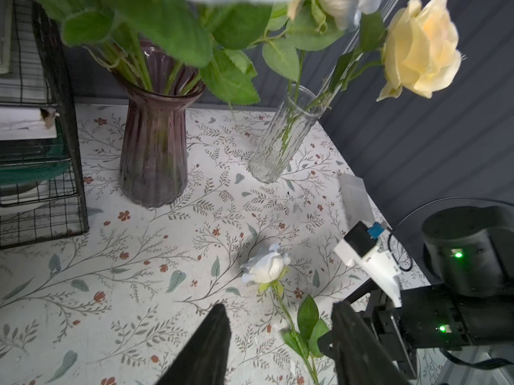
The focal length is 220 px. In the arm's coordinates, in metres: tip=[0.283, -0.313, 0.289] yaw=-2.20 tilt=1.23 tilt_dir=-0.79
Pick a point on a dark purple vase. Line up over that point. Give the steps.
Dark purple vase: pixel (153, 169)
Where the gripper would land: (189, 369)
Offset right in the image ≈ -0.115 m
Offset up in the image ≈ 0.203 m
Image right, in the arm's axes = (cos(yaw), sin(yaw)) = (cos(-2.20), sin(-2.20)) = (-0.589, -0.808)
Image up, in the arm's axes = (-sin(yaw), cos(yaw)) = (0.808, -0.589)
Move = offset right × image right + offset up × image up = -0.115 × (-0.589, -0.808) + 0.203 × (0.808, -0.589) = (0.232, -0.027) m
Target = tip + move = (0.283, -0.313) + (0.232, -0.027) = (0.515, -0.340) m
Distance to move = √(0.232² + (-0.027)²) = 0.234 m
Already lined up (within 0.02 m)? 0.234 ≥ 0.02, so no
